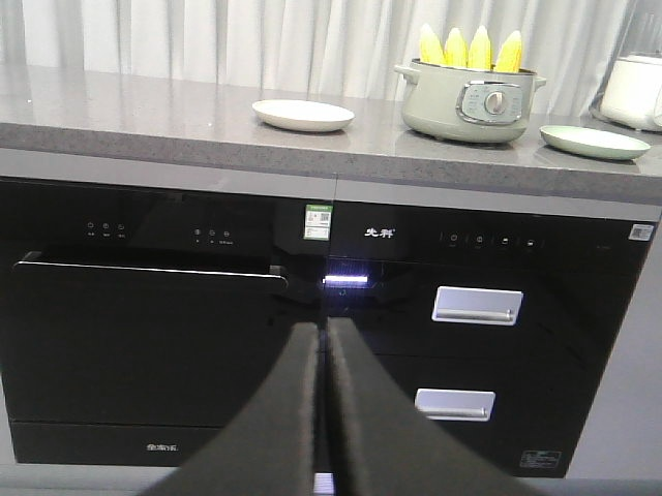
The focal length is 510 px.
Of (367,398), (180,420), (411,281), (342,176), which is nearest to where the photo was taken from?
(367,398)

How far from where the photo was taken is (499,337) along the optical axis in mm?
999

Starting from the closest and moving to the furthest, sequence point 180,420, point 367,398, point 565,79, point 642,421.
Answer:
point 367,398
point 180,420
point 642,421
point 565,79

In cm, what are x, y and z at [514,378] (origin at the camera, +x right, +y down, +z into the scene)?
(39.1, 30.4, 104.1)

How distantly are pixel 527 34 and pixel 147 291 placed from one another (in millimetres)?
1151

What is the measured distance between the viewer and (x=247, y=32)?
1344mm

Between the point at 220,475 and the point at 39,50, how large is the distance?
1.554m

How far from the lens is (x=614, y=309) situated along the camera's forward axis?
98.8 cm

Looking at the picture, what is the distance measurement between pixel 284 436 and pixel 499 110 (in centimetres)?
91.0

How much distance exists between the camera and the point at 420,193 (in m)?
0.874

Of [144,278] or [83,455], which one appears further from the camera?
[83,455]

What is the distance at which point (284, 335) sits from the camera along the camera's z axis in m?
0.966

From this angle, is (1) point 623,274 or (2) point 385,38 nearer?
(1) point 623,274

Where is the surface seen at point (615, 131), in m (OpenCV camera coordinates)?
(0.736, -0.240, 1.290)

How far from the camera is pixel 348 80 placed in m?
1.412

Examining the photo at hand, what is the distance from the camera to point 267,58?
1.385m

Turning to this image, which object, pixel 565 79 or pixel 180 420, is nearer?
pixel 180 420

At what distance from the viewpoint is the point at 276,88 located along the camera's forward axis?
55.18 inches

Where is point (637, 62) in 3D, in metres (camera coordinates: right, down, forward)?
(0.789, -0.412, 1.287)

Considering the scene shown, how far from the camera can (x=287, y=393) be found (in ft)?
0.278

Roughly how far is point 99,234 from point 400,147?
532mm

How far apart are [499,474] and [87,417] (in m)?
1.112

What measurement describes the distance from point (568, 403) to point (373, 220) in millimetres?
594
